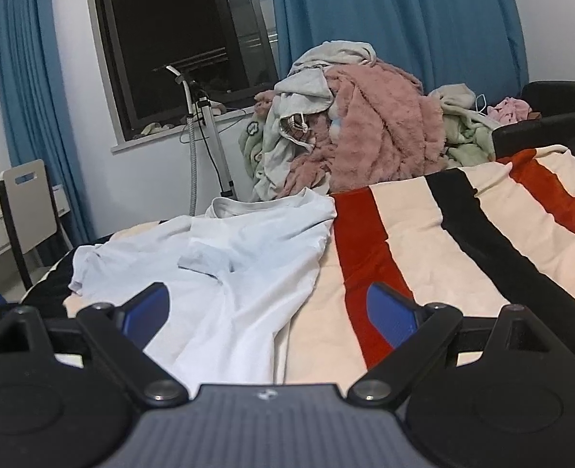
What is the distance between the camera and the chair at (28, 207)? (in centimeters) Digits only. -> 121.6
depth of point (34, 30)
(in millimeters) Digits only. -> 1462
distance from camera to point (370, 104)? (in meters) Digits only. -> 1.185
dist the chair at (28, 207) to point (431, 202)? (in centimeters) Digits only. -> 148.4
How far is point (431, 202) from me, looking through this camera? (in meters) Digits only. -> 0.636
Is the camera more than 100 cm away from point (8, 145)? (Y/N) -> Y
